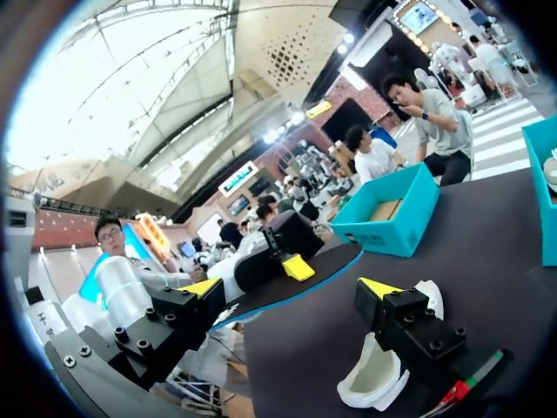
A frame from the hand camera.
Looking at this photo, is the point at x=353, y=81 farther from the camera than the point at x=203, y=84?
Yes.

Looking at this photo, what's the depth of the point at x=363, y=321?
0.39 m.

need distance the point at x=203, y=84 to the point at x=292, y=326
5.76 m.

Tell me how far into the scene the point at x=379, y=115 sits, measured from the camera.
5.18 m.

Say which is nearer to the lens: the point at x=198, y=263 or the point at x=292, y=326.
The point at x=292, y=326.

Estimate the distance that separates the point at x=252, y=67 and the point at x=353, y=81.
3.51 m.

